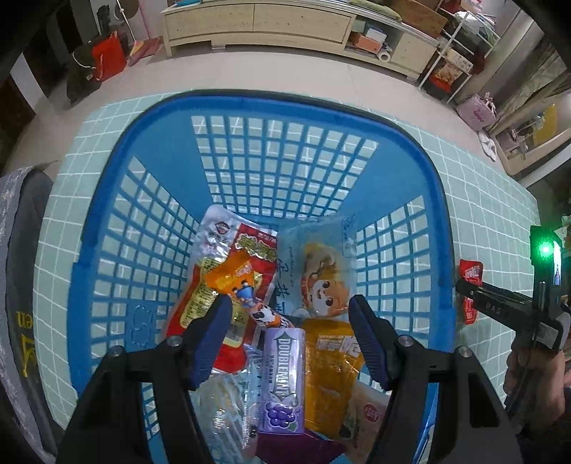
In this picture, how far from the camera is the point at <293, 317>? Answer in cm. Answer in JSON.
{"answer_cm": 16.1}

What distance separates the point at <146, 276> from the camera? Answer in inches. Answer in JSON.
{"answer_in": 4.7}

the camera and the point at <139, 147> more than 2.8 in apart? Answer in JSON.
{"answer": true}

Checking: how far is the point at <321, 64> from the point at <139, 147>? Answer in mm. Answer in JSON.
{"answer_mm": 1342}

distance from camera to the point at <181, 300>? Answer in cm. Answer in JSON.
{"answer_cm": 15.6}

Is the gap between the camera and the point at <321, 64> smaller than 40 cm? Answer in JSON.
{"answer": false}

